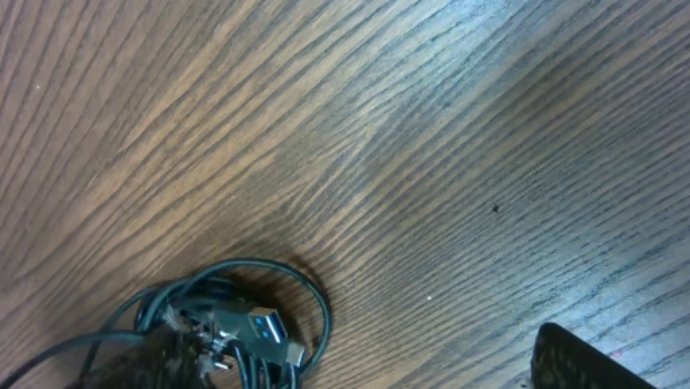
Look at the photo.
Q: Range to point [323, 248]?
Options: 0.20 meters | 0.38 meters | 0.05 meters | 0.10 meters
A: 0.20 meters
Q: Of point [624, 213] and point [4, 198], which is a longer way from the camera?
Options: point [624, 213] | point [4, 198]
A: point [4, 198]
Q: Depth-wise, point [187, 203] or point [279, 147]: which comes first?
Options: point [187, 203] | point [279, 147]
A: point [279, 147]
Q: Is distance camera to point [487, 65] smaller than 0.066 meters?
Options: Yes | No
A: No
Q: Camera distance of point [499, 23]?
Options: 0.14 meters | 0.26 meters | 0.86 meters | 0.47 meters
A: 0.14 meters
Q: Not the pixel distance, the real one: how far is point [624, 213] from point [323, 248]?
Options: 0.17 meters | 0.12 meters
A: 0.12 meters
